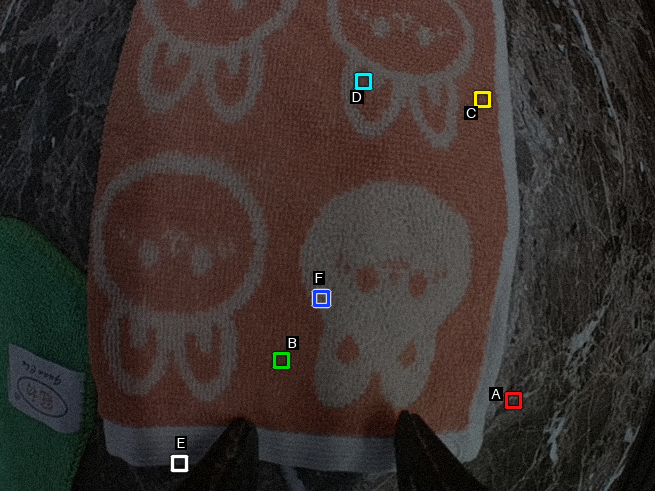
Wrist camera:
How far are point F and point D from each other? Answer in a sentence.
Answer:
I get 2.5 inches.
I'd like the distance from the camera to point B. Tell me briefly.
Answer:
Estimated at 3.7 inches.
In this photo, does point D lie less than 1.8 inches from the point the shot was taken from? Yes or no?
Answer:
No.
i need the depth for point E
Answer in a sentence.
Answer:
I'd estimate 3.6 inches.
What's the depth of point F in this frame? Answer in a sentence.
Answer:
I'd say 3.7 inches.
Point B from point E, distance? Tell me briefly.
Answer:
Estimated: 2.0 inches.
